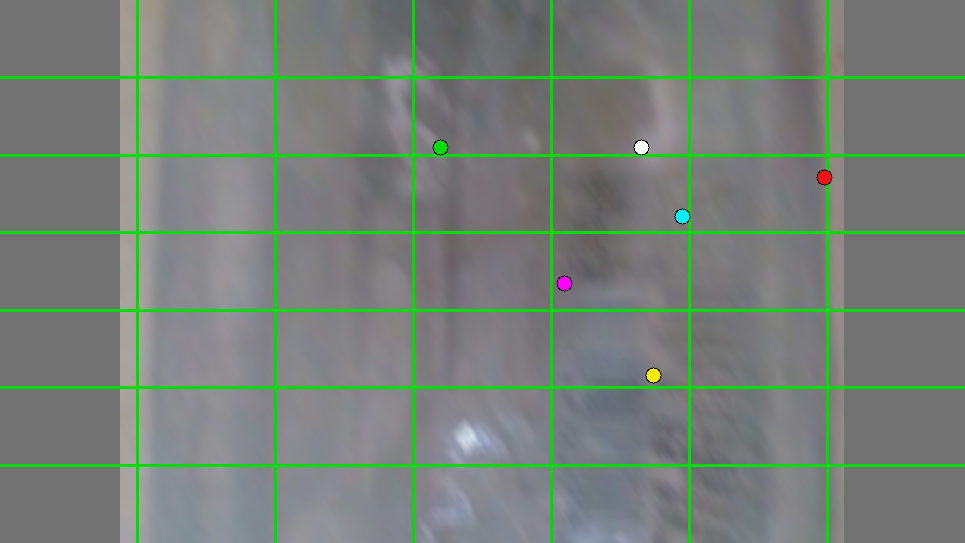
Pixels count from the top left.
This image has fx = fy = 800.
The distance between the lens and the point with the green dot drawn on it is 9.7 centimetres.
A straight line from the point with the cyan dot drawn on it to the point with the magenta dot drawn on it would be 1.8 centimetres long.
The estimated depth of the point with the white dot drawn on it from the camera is 10.0 centimetres.
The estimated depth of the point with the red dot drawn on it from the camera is 10.4 centimetres.
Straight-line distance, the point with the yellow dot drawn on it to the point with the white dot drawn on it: 2.9 centimetres.
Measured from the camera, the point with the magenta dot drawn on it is 9.9 centimetres away.
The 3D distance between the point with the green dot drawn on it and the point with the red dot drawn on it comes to 5.1 centimetres.
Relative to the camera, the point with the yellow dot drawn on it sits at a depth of 10.0 centimetres.
